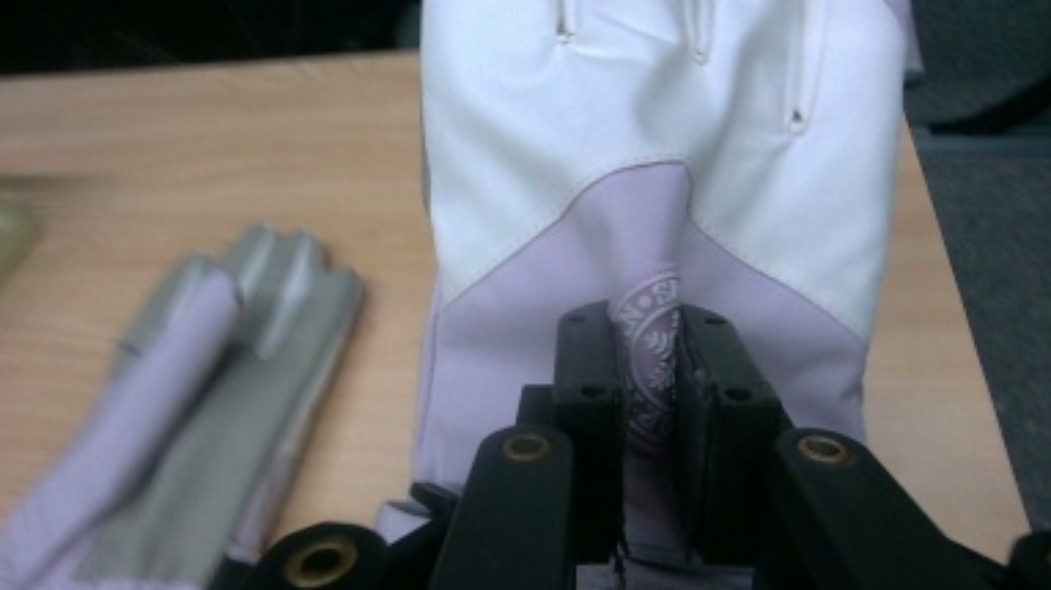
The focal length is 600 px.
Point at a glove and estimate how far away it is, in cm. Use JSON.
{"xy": [135, 533], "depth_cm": 22.1}
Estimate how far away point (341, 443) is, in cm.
26.5
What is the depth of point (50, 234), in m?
0.381
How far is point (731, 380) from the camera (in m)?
0.079
